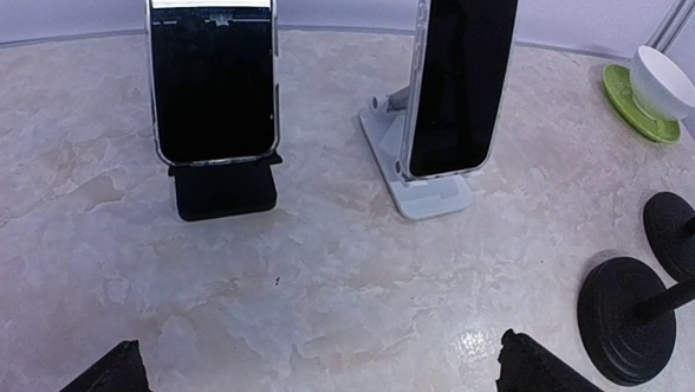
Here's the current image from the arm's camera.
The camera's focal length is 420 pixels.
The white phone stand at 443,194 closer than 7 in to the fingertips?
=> No.
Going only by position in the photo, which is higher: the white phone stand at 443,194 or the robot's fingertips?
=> The white phone stand at 443,194.
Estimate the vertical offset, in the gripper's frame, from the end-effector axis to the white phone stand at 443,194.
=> 3.0 in down.
